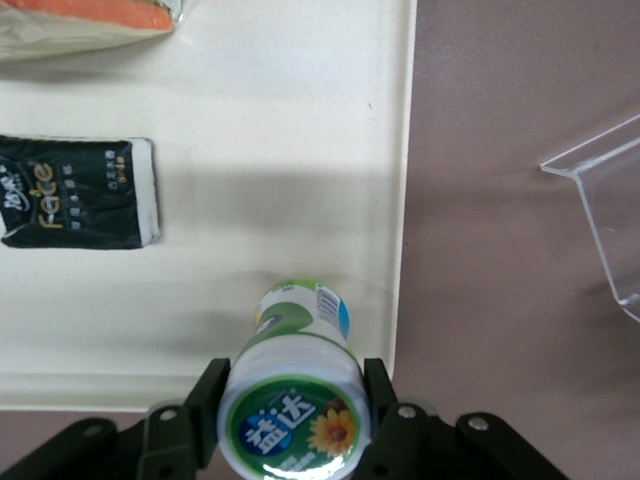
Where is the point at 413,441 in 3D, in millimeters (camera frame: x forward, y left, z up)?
(91, -21, -48)

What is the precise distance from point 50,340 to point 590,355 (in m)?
0.34

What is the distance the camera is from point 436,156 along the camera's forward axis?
0.674 ft

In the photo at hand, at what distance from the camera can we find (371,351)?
0.23 m

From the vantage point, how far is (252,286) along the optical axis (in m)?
0.23

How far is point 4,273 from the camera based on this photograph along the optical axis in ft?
0.74

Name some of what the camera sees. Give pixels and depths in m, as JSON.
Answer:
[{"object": "small cylindrical green gum bottle", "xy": [295, 400], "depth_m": 0.129}]

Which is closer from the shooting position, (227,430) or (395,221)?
(227,430)

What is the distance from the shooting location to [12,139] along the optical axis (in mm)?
178

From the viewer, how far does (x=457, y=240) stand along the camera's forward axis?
0.22 metres

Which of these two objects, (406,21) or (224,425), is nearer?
(224,425)

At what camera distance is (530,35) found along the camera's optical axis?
0.19m

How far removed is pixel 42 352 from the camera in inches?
9.47

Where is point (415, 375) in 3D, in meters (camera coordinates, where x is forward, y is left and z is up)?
(0.243, -0.058, -0.086)

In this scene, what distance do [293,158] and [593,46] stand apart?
0.522 ft

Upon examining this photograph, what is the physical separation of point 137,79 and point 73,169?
2.19 inches

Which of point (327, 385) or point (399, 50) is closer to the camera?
point (327, 385)

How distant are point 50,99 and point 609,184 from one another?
0.30 m
